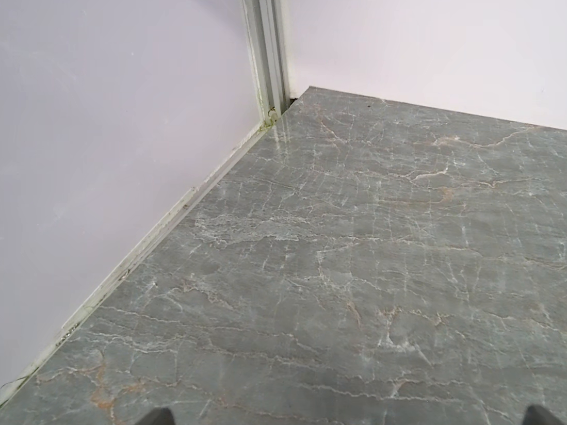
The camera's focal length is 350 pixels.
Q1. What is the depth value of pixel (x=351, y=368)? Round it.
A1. 8 inches.

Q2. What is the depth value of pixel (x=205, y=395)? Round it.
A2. 9 inches.

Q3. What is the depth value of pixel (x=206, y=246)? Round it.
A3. 12 inches.

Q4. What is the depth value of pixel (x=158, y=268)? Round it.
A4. 12 inches.

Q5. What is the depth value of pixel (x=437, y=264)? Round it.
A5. 10 inches.

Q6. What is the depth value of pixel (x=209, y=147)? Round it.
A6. 17 inches.

